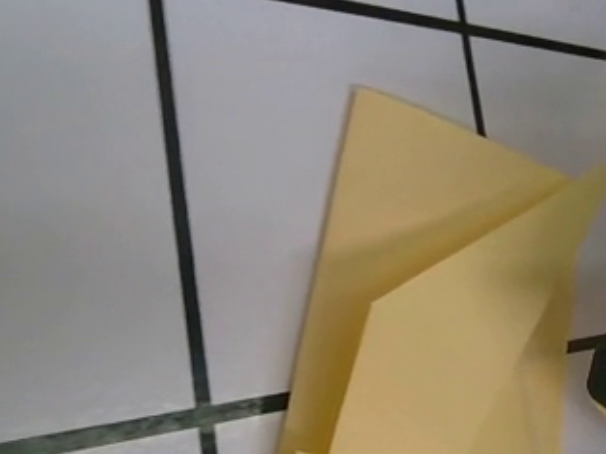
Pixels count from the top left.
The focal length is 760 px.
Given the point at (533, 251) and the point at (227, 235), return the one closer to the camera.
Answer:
The point at (227, 235).
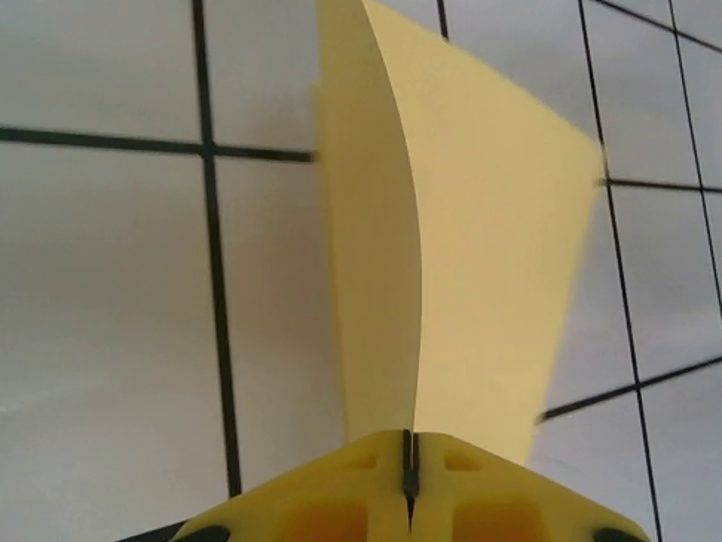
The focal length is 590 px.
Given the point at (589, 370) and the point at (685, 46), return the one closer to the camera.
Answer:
The point at (589, 370).
